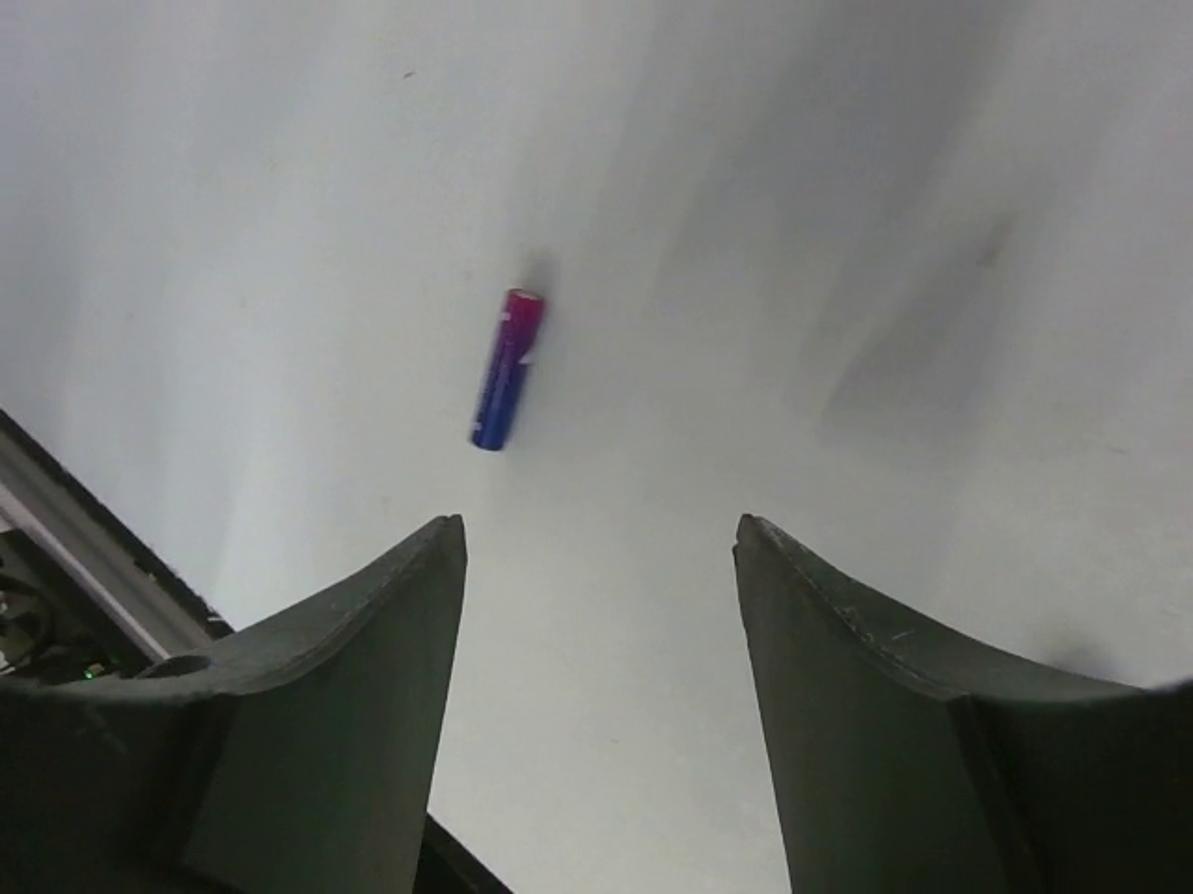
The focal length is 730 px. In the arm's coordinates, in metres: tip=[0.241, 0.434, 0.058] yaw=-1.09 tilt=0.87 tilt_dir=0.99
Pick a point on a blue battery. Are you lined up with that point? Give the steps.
Blue battery: at (524, 308)
Spot straight below the gripper: (676, 498)
Error right in the image ~ -0.039 m
Error up in the image ~ 0.047 m
Image right, in the arm's axes = (cos(yaw), sin(yaw)) = (cos(-1.09), sin(-1.09)) = (0.462, -0.887)
Image up, in the arm's axes = (-sin(yaw), cos(yaw)) = (0.887, 0.462)
Move = error right * image right + error up * image up = -0.039 * (0.462, -0.887) + 0.047 * (0.887, 0.462) = (0.024, 0.056) m
Target = tip + move = (0.241, 0.434) + (0.024, 0.056) = (0.265, 0.490) m
Length of the move = sqrt(0.024**2 + 0.056**2) = 0.061 m
Lined up (within 0.02 m)? 0.061 >= 0.02, so no
